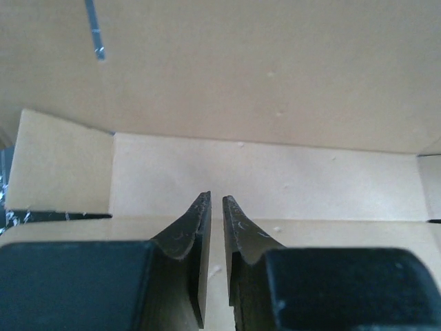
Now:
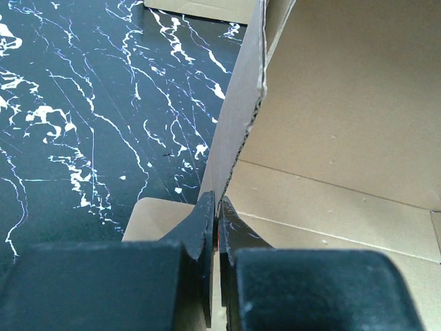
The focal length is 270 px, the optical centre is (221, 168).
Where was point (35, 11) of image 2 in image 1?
out of view
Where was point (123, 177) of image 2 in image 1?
hidden
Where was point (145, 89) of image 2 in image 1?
hidden
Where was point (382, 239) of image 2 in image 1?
[358, 206]
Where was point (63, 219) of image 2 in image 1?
out of view
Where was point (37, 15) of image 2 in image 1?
out of view
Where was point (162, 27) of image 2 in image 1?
out of view
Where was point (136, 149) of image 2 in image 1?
hidden
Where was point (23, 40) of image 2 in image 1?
out of view
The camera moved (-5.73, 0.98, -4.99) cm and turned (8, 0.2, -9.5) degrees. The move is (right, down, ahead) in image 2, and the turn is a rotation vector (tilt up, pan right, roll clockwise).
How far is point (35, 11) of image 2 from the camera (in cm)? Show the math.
Same point in image 1: out of view, so can't triangulate
Depth by eye ≈ 32.9 cm
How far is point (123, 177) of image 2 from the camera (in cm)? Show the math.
Same point in image 1: hidden, so can't triangulate
Depth by eye ≈ 23.3 cm
